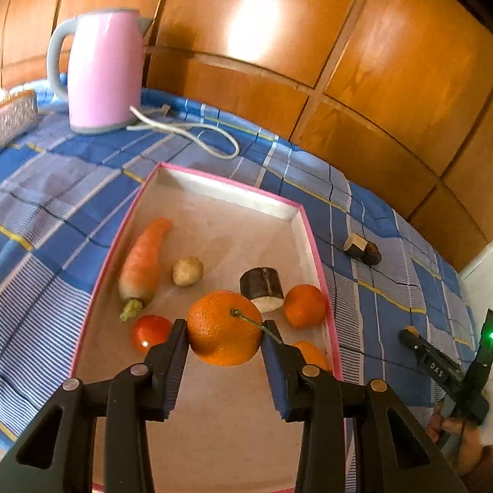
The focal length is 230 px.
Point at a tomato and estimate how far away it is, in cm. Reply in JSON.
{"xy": [152, 334], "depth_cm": 13.9}
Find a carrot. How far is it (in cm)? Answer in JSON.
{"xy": [144, 262], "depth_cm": 16.3}
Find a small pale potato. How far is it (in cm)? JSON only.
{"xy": [188, 271], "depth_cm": 17.9}
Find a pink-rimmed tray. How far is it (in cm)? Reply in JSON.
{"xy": [305, 224], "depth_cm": 26.1}
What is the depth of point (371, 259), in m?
0.298
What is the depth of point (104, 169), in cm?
26.2
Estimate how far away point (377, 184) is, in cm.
45.3
